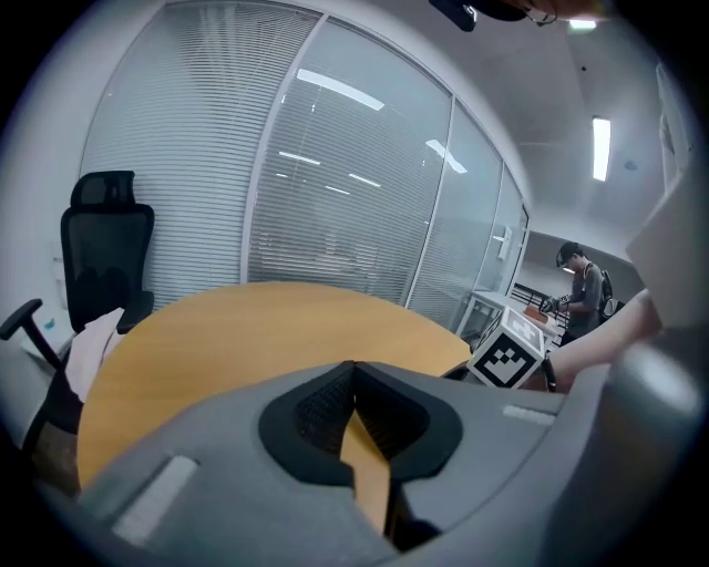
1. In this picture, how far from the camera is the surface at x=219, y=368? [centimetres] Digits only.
23.8
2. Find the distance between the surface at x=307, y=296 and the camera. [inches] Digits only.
25.7
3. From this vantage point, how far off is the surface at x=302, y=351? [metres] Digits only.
0.352
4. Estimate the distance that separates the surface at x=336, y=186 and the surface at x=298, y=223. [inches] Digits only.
10.5
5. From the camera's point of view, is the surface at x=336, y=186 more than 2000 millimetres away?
No
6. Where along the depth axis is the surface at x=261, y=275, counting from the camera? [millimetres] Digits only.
767
